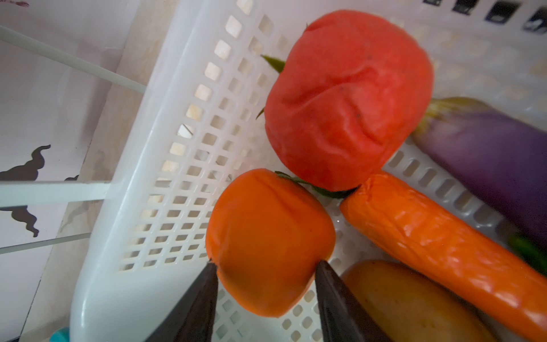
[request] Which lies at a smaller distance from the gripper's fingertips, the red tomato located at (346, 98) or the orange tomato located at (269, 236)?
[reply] The orange tomato
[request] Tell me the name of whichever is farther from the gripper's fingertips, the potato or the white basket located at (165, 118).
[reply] The white basket
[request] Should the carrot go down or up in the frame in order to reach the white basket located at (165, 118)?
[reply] Up
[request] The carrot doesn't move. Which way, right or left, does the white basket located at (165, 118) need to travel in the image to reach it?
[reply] Right
